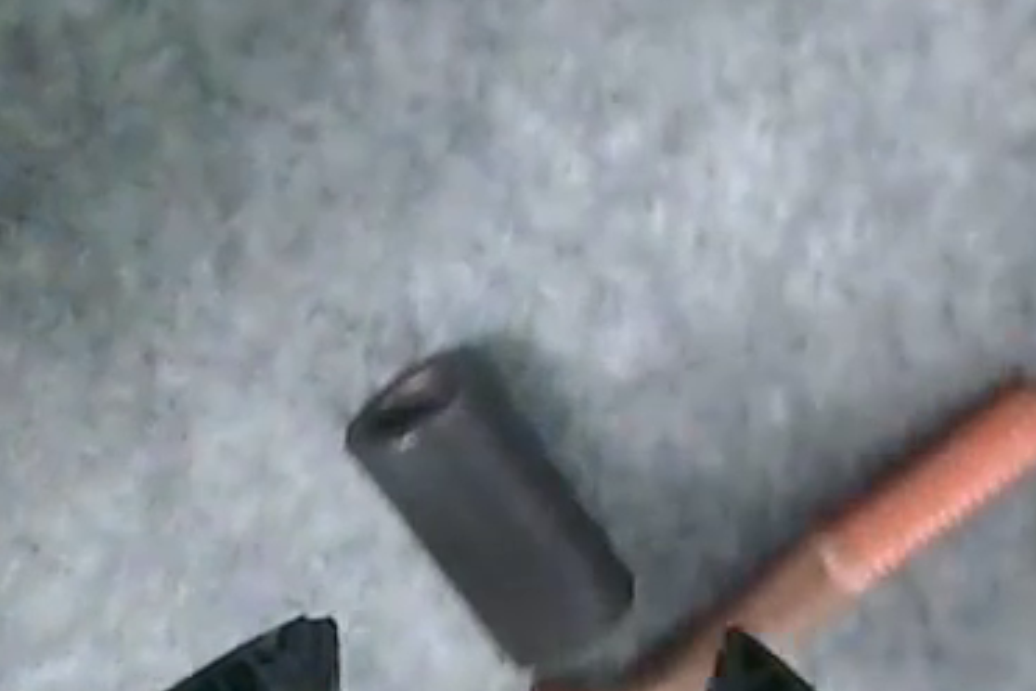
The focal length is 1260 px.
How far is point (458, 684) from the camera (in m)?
0.166
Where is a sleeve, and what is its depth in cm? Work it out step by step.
Pixel: (491, 516)
Edges: (396, 374), (601, 641)
Size in pixels = √((601 - 396)² + (641 - 374)²) = 337 px
Real size ≈ 3.8 cm
Depth = focal length × real size / size in pixels = 1260 × 3.8 / 337 = 14.2 cm
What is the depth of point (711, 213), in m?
0.135
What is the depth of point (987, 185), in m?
0.132
